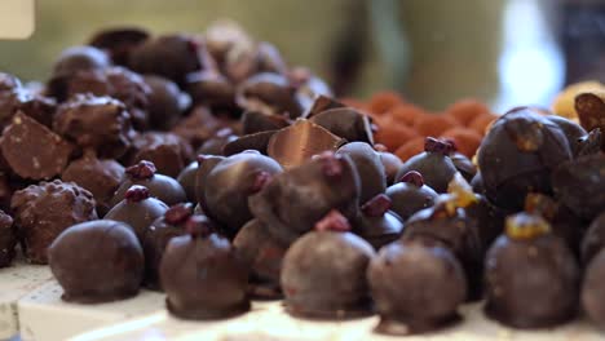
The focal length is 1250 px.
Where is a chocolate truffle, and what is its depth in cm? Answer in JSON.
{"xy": [530, 277], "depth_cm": 34.4}
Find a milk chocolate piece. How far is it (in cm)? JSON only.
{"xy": [97, 262], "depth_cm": 38.7}
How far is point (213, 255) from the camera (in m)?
0.370
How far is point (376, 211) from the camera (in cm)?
38.7
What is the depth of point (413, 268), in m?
0.347
